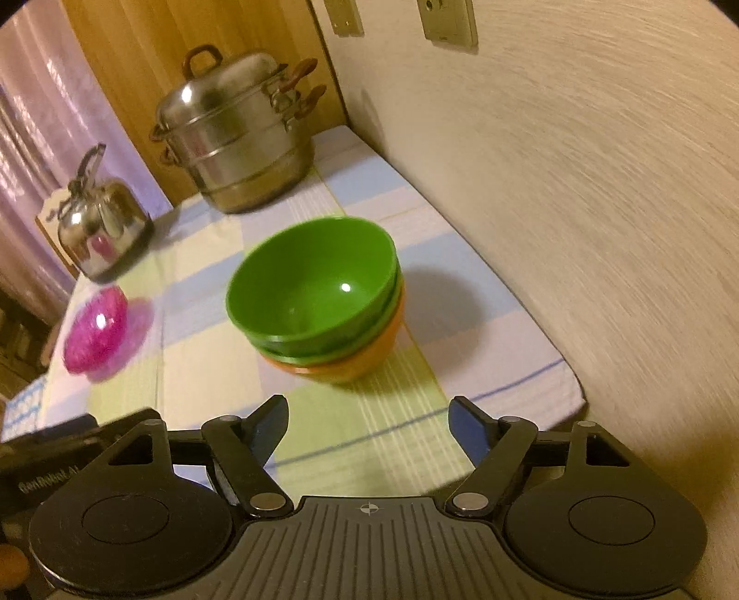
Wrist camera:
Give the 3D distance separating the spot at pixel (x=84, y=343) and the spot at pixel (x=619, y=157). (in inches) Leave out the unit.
30.3
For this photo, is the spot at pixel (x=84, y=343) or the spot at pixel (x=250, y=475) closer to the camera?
spot at pixel (x=250, y=475)
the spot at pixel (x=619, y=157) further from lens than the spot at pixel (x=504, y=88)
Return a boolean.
False
